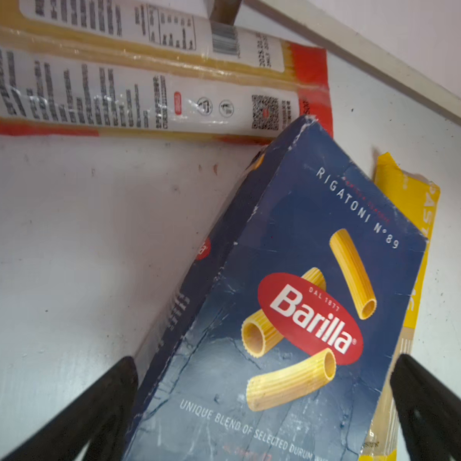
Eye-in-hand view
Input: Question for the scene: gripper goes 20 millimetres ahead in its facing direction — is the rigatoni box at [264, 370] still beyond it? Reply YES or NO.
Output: YES.
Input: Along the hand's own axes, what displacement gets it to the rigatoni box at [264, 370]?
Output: 2 millimetres right; 42 millimetres down; 32 millimetres forward.
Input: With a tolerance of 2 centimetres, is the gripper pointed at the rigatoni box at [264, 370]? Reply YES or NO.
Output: NO.
